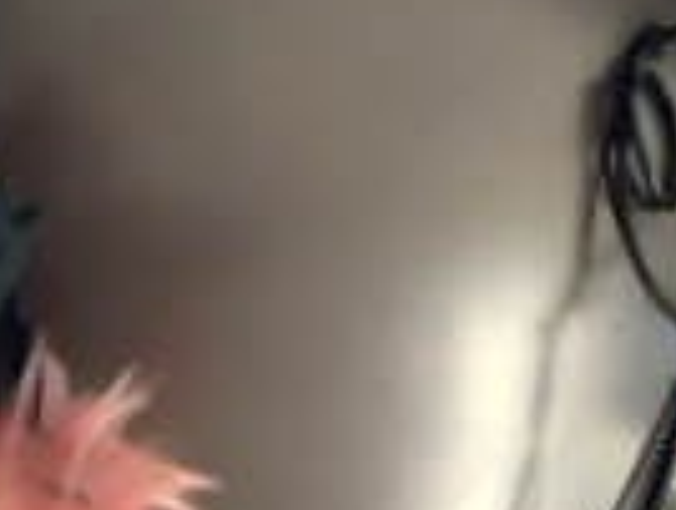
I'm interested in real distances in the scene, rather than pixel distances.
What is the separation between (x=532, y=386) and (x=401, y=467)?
68mm

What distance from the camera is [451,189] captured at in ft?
0.439

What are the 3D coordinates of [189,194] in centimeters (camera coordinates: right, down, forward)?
(-4.4, -1.7, 11.0)

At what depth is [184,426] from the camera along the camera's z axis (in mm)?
111

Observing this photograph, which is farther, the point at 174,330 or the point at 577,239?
the point at 577,239

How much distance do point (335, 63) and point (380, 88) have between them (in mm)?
18

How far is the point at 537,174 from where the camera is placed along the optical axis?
14.6 cm

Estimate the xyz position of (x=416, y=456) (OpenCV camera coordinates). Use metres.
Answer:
(0.026, 0.077, 0.132)

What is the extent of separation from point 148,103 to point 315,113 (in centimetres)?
5.1

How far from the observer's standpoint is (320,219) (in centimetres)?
12.1

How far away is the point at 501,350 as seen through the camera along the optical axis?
14.2 centimetres

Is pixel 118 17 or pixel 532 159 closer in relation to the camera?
pixel 118 17

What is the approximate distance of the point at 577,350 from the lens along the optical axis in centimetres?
15.6

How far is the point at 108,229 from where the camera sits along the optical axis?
10.4cm

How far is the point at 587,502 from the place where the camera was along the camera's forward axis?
0.539 ft

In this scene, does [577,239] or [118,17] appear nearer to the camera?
[118,17]

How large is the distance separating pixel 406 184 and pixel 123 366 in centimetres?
10.7

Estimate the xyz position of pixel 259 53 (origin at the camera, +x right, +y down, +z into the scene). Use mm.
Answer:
(-27, -63, 113)

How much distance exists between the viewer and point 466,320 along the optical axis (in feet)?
0.449

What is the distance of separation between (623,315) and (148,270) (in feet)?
0.706

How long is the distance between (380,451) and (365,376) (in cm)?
3.0
